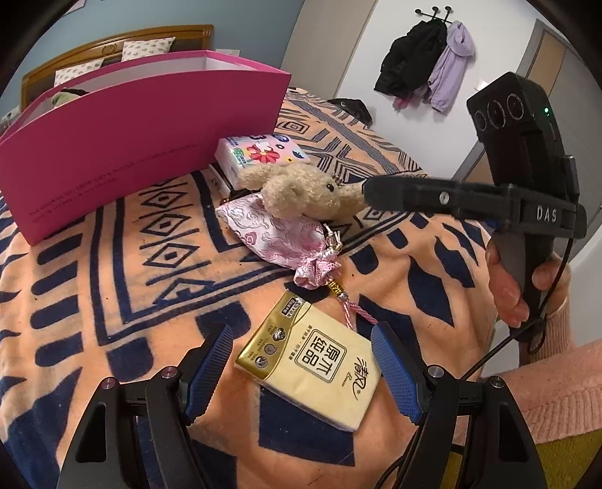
which one is more distant point (x=288, y=287) or point (x=221, y=422) Point (x=288, y=287).
How far from the camera would you say point (x=231, y=122) is? 0.19 metres.
camera to point (x=342, y=410) distance pls 0.10 metres.
